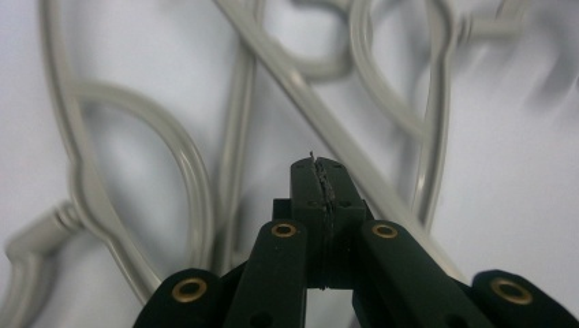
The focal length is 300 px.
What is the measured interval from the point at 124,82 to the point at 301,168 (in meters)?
0.12

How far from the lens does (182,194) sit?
0.14 metres

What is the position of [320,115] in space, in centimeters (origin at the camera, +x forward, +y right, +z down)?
(15.2, 1.6, -2.5)

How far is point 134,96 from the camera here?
6.24 inches

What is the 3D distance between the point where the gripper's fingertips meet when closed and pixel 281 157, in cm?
3.6

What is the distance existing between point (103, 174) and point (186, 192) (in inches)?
1.70

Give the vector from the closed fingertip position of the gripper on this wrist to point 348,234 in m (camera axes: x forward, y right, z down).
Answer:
(-0.034, 0.006, 0.011)

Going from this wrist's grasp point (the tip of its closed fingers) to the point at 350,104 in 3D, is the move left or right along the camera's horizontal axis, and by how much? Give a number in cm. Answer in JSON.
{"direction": "right", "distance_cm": 2.2}

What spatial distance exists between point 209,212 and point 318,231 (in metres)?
0.07

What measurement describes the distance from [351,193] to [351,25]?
0.12 meters

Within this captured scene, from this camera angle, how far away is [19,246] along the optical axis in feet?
0.43

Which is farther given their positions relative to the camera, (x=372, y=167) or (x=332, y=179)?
(x=372, y=167)

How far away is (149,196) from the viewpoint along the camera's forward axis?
13.9 cm

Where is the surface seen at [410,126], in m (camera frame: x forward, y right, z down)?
(0.150, 0.061, -0.019)

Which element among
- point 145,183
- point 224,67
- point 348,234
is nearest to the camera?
point 348,234

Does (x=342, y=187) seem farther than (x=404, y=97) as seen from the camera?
No

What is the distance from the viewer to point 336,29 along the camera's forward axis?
0.17 m

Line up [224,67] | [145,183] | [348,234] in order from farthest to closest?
[224,67] → [145,183] → [348,234]

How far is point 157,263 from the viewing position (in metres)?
0.13

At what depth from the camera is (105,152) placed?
14.7cm

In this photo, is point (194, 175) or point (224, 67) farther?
point (224, 67)

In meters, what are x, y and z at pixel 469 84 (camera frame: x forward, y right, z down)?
(0.159, 0.097, -0.043)

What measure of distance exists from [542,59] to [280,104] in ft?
0.49

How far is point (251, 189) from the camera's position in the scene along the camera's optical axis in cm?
14.0

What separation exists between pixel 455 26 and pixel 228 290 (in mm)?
189

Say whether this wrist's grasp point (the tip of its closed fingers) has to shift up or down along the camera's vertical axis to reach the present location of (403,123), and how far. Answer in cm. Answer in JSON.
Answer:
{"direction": "up", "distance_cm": 2.8}

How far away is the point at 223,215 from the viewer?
0.14 m
